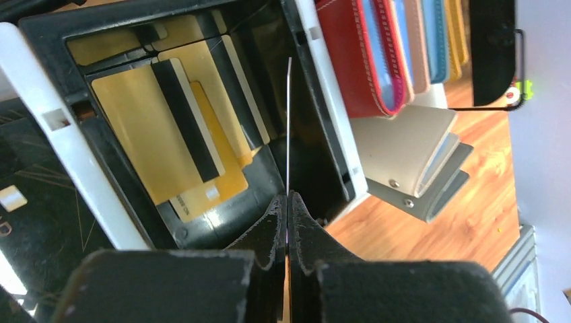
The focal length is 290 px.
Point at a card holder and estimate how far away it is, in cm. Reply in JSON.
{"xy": [359, 48], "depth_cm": 15.6}
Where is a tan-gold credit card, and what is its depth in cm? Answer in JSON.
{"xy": [200, 198], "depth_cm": 20.5}
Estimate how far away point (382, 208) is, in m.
0.329
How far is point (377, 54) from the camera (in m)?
0.160
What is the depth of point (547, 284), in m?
0.600
